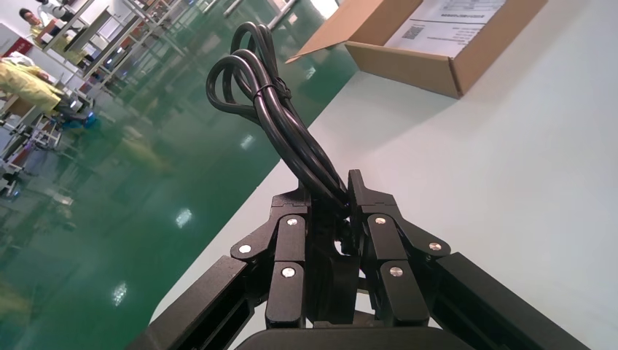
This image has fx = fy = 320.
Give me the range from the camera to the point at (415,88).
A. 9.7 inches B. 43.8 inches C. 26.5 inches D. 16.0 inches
D. 16.0 inches
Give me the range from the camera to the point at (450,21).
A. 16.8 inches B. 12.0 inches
A. 16.8 inches
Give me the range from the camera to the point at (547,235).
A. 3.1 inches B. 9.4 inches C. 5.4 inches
B. 9.4 inches
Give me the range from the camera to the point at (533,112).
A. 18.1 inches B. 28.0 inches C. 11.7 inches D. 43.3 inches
C. 11.7 inches
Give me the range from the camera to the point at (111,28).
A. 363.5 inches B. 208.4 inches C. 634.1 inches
B. 208.4 inches
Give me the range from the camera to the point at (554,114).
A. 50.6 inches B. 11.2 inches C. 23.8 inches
B. 11.2 inches
